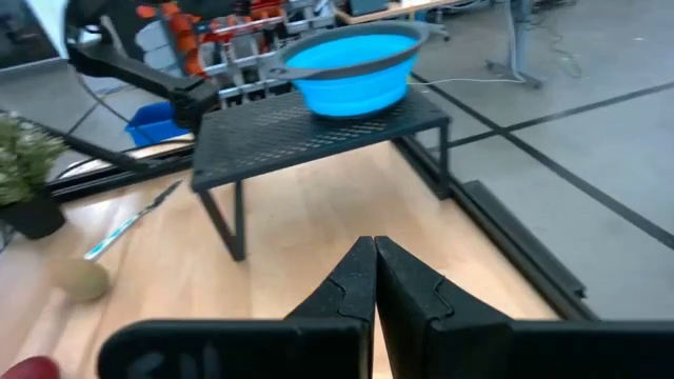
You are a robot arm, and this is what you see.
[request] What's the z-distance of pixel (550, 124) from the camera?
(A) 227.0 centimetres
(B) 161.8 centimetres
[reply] A
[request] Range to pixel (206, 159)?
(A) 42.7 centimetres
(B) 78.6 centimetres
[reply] A
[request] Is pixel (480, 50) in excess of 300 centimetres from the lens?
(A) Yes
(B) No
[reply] A
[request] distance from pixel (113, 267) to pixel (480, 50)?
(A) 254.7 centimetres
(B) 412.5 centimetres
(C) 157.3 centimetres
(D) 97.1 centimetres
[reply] B
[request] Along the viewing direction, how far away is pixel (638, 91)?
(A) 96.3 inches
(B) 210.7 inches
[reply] A
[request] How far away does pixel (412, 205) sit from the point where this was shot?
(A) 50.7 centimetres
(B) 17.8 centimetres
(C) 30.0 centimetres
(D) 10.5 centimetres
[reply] A
